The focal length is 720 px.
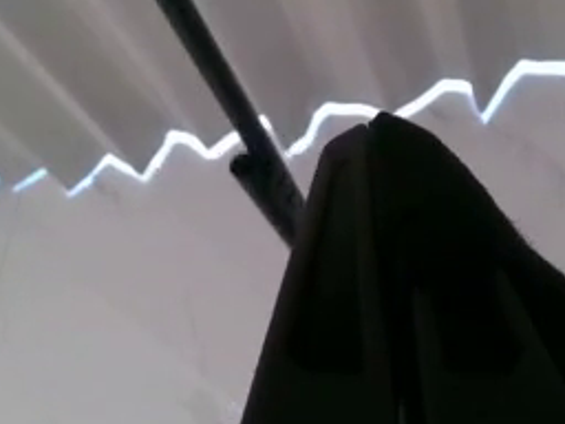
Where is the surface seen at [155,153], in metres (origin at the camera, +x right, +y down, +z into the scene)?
(-0.270, -0.129, 1.568)

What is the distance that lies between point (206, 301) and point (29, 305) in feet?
1.32

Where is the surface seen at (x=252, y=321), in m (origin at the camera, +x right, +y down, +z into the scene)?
(-0.050, 0.199, 1.344)

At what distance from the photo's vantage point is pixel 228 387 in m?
1.30

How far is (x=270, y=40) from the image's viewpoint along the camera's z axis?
1.25 meters

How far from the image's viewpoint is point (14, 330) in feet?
4.96

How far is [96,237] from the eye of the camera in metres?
1.56

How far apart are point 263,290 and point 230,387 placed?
0.601 ft

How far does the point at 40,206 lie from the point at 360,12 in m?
0.88

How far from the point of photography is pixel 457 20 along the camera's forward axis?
1.22 metres

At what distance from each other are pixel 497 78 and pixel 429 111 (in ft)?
0.50

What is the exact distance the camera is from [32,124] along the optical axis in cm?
148.1

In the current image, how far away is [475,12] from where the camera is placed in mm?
1202

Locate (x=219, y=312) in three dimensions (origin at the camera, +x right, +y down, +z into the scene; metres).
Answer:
(-0.114, 0.186, 1.374)

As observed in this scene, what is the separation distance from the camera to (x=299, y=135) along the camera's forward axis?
4.855ft

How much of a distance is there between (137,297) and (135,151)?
0.31 m

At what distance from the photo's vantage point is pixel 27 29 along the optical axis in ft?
4.08
